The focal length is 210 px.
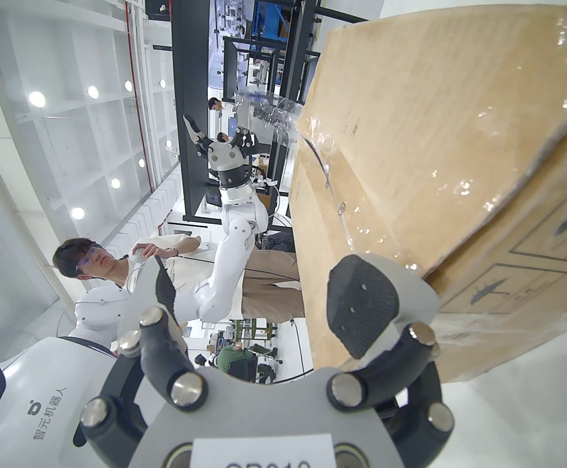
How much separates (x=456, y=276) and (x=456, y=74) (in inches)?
3.06

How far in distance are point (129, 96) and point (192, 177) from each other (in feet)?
17.635

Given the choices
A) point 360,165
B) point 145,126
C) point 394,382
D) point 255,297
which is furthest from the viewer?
point 145,126

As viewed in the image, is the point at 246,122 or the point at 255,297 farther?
the point at 255,297

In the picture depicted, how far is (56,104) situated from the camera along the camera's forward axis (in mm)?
3111

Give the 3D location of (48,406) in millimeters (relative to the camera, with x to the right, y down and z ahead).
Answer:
(-350, 256, 296)

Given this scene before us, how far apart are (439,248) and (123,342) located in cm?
12.1

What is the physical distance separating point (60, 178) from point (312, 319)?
507.0 centimetres

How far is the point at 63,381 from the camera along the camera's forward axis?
0.330 m

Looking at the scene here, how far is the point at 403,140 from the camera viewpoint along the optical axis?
4.03 inches

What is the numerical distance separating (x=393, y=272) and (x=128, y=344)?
3.85 inches

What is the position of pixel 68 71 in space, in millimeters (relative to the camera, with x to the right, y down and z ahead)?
(-3440, -2777, 3134)

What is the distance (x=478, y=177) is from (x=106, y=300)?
25.20 inches

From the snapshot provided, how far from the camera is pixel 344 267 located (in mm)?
97

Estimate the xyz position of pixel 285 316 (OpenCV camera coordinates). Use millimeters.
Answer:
(39, 358, 965)

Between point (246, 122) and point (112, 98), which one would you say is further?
point (112, 98)

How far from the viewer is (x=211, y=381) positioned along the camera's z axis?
6.1cm

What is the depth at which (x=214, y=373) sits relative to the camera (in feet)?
0.208

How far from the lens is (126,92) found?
4.273 meters

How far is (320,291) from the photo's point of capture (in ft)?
0.647

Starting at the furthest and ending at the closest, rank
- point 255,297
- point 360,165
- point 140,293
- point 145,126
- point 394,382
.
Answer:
point 145,126, point 255,297, point 360,165, point 140,293, point 394,382

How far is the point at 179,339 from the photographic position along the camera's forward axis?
0.255ft

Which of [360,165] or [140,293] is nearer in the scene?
[140,293]
